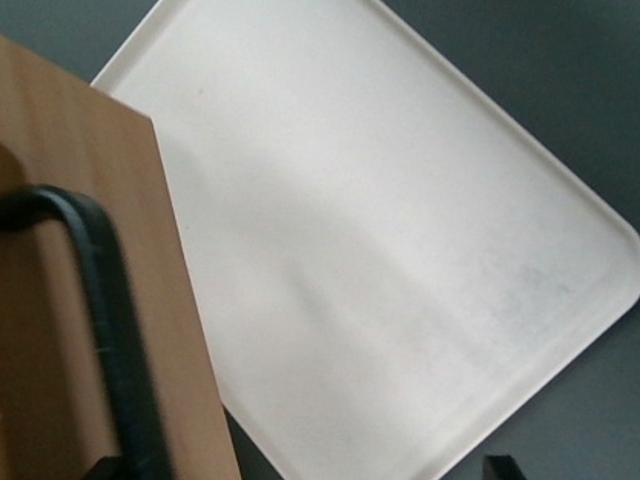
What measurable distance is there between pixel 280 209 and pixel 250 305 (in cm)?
7.1

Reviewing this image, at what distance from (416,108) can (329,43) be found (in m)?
0.079

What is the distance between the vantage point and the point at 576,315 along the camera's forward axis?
353 millimetres

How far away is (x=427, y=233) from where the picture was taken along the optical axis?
15.13 inches

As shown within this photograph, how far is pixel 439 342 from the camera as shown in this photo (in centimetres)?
37.6

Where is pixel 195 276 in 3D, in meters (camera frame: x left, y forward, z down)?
(0.090, 0.434, 0.027)

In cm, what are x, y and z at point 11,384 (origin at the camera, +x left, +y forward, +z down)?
(8.0, 15.4, 3.8)

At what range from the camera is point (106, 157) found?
0.729 ft

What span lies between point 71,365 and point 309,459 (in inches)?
10.24

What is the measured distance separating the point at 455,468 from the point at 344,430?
0.248ft

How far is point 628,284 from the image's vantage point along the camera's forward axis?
0.343 metres

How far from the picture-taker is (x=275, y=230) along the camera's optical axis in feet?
1.370

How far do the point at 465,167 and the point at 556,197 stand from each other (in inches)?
2.31

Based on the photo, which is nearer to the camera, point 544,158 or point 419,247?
point 544,158

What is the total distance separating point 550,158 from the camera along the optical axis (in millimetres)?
357

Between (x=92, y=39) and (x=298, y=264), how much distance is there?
0.819 feet

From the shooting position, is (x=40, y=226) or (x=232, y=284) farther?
(x=232, y=284)

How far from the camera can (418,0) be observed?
1.305ft

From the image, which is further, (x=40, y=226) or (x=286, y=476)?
(x=286, y=476)

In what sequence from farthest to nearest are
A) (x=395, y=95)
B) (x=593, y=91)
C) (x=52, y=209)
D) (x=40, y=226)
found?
(x=395, y=95)
(x=593, y=91)
(x=40, y=226)
(x=52, y=209)

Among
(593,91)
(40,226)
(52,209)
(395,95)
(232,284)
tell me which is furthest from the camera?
(232,284)

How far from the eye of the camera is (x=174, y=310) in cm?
22.8

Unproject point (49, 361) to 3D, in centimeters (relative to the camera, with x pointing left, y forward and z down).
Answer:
(7.6, 16.6, 3.4)
